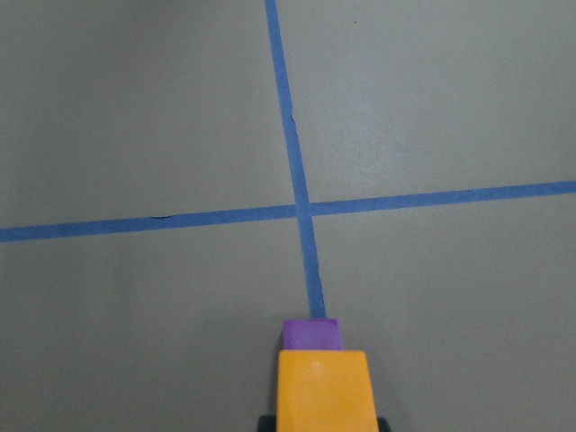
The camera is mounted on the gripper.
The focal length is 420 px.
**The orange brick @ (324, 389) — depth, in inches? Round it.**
7in

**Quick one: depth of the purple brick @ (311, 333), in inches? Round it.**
9in

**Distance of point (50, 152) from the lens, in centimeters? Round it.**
31cm

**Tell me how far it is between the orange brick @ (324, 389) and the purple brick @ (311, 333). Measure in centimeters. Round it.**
5cm

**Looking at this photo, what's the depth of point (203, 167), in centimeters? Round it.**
30cm

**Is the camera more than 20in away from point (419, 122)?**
no

